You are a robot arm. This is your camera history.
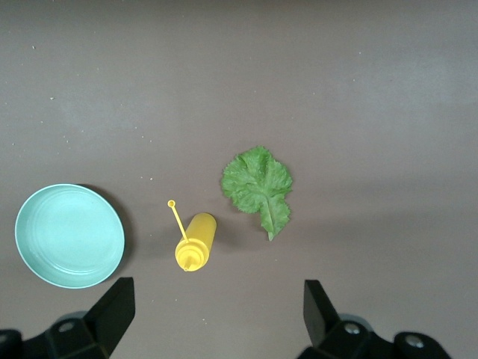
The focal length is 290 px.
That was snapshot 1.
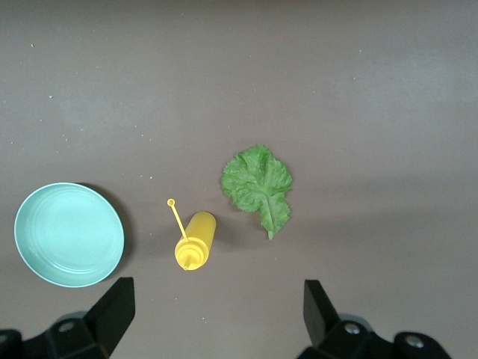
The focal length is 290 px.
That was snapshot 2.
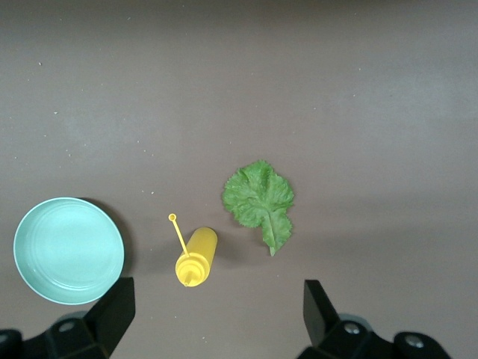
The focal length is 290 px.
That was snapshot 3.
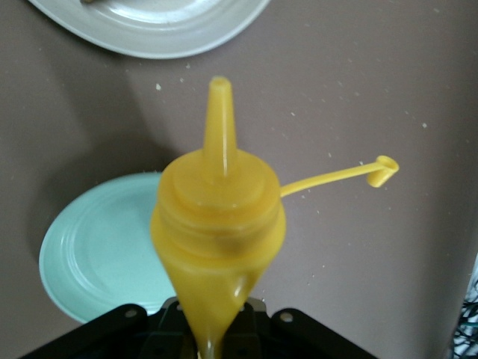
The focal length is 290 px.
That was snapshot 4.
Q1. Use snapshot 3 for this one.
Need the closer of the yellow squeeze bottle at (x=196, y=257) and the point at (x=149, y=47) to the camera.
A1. yellow squeeze bottle at (x=196, y=257)

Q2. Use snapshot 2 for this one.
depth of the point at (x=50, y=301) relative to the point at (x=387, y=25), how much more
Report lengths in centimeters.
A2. 8.2

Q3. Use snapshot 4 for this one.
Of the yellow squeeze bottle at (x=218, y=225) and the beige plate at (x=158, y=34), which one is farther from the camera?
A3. beige plate

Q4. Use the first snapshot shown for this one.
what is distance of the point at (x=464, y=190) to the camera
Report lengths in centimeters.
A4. 53.1

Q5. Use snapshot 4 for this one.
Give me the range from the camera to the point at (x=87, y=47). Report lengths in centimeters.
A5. 21.4

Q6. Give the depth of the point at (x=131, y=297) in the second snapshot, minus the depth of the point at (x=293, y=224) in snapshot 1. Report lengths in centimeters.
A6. -39.6

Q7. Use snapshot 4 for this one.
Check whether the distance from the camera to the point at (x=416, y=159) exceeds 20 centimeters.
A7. yes

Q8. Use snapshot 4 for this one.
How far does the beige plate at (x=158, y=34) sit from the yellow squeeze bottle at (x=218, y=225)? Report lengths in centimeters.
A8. 16.9

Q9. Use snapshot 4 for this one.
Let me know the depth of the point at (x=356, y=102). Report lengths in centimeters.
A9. 30.0

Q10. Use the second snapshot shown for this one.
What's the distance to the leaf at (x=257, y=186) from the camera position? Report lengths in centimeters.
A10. 52.2

